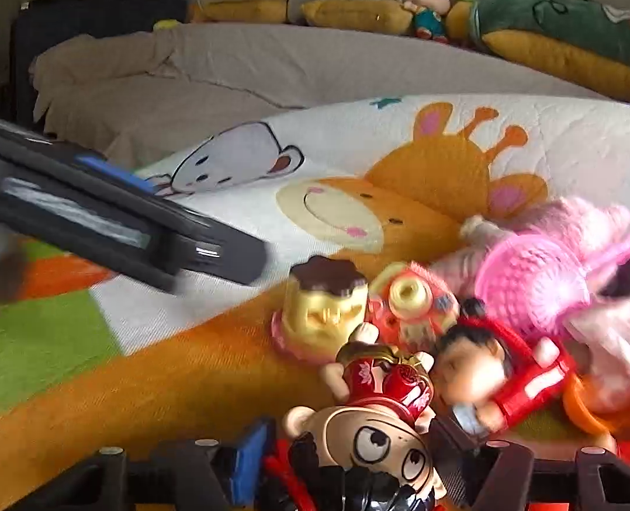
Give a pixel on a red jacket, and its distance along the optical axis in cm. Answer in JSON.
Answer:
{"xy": [527, 396], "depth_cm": 16.2}

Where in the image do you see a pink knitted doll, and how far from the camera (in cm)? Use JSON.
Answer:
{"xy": [575, 221], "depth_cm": 25.6}

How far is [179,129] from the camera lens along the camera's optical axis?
1.046 meters

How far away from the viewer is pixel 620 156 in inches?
12.50

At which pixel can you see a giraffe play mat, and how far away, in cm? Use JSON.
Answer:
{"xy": [427, 200], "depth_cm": 45.0}

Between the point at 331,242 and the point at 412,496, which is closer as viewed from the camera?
the point at 412,496

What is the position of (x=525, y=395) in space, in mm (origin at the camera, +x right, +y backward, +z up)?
(90, -163, -58)

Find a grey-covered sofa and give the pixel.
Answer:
[205, 77]

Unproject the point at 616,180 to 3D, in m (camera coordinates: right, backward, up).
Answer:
(0.263, -0.316, 0.078)

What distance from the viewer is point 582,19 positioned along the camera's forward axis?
0.738 m

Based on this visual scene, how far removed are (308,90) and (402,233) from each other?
1.157m

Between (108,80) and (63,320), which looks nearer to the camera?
(63,320)

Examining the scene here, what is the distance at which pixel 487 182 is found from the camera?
15.77 inches

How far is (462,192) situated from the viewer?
41.9cm

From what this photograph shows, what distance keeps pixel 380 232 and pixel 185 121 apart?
91.1 centimetres

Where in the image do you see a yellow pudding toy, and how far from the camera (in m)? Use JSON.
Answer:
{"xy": [325, 311], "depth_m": 0.212}

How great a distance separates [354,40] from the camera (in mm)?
1248

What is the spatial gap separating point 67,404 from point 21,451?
3.4 centimetres

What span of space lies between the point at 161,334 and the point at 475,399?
0.165 m

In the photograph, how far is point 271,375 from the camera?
0.212m

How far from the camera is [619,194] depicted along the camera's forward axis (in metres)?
0.313

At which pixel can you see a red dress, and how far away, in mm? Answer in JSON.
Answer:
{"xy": [386, 383], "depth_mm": 133}

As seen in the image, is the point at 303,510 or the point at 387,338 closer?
the point at 303,510
